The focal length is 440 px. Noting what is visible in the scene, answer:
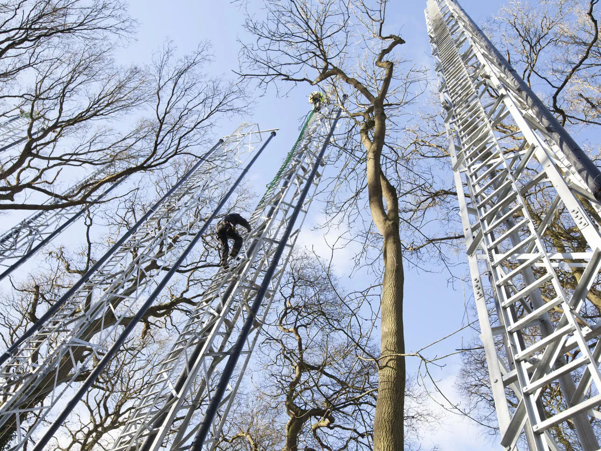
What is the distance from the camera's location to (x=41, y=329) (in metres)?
9.17

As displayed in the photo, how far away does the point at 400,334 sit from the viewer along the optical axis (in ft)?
19.2

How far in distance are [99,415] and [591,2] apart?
18363 mm

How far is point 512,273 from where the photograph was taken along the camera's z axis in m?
4.04

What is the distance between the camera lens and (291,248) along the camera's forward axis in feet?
26.5

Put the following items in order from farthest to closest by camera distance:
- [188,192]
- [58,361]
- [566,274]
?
[188,192]
[566,274]
[58,361]

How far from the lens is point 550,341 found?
321cm

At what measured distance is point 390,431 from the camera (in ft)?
15.9

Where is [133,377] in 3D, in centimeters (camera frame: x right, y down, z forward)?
(-588, 532, 1554)

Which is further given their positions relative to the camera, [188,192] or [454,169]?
[188,192]

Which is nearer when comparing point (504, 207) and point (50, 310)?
point (504, 207)

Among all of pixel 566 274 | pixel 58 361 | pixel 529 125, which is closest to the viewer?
pixel 529 125

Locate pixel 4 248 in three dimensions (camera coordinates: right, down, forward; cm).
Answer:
(-694, 53, 1043)

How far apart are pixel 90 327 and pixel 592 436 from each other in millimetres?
10573

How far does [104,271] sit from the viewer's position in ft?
32.4

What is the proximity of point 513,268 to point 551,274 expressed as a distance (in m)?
8.50

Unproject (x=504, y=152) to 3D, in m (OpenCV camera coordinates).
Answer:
(4.54, -1.62, 9.70)

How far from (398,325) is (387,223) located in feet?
6.53

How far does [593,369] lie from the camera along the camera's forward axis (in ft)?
9.07

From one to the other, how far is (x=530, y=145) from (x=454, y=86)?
431cm

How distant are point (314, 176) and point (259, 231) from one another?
180 cm

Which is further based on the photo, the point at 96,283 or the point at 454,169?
the point at 96,283

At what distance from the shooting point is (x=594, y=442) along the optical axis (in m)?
3.22
